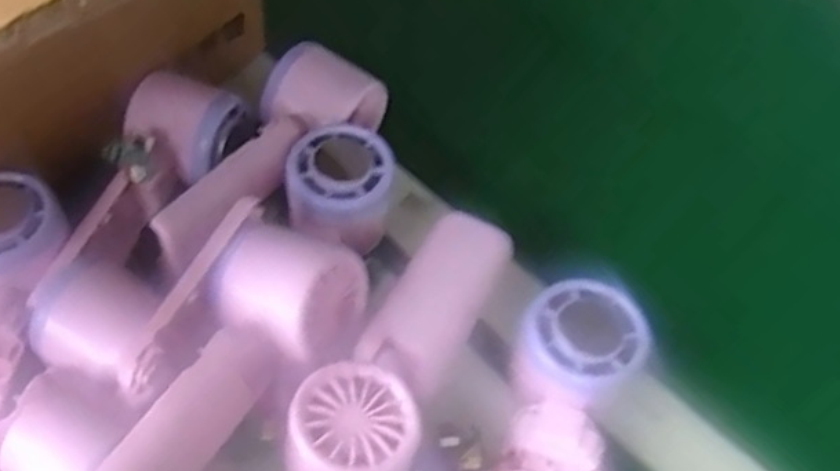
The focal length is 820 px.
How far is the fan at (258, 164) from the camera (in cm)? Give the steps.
Endpoints: (149, 225), (362, 69)
Physical span ~ 14.7 cm
Span in pixels = sqrt((362 - 149)**2 + (225 - 69)**2) = 264 px
Distance = focal length * physical span / span in pixels = 820 * 14.7 / 264 = 45.7 cm
